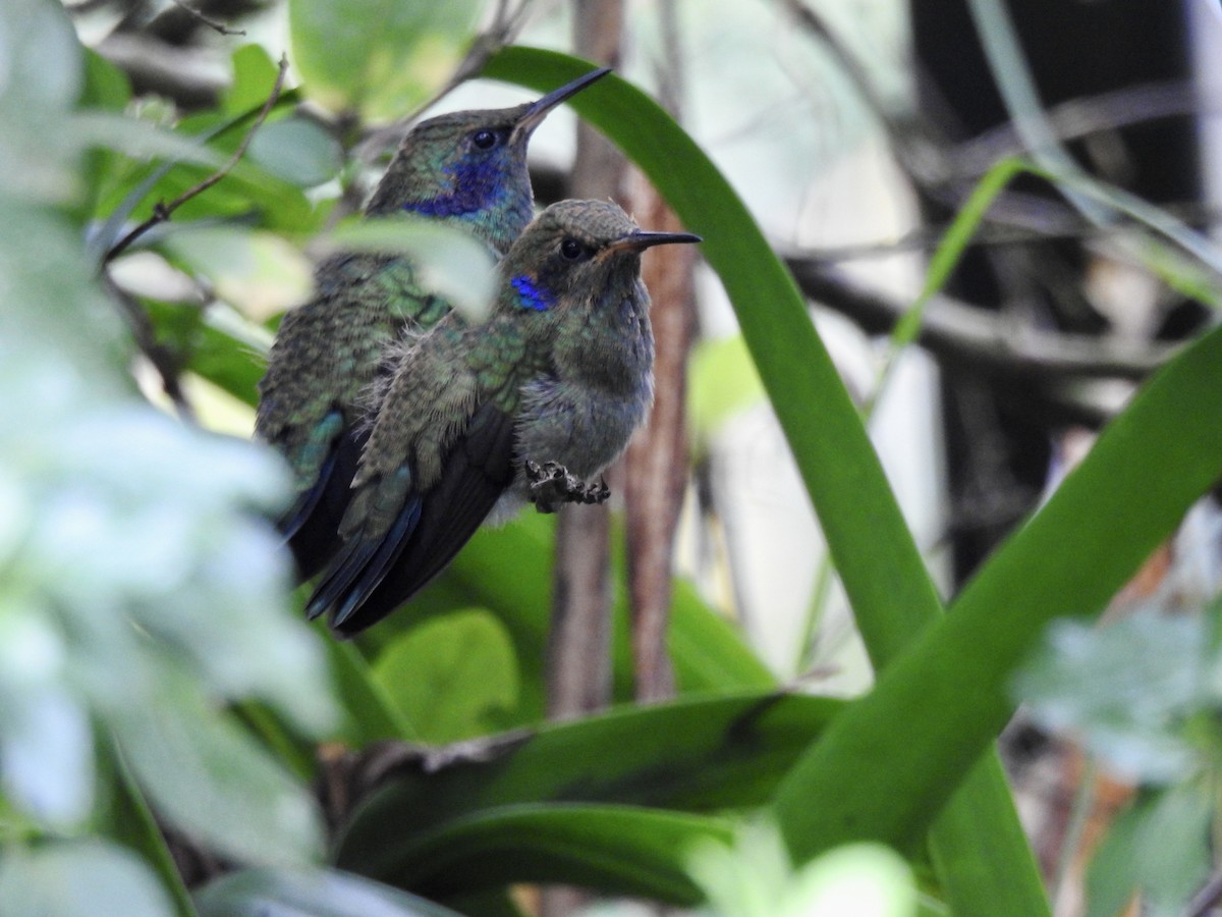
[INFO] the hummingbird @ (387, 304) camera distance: 14.2 inches
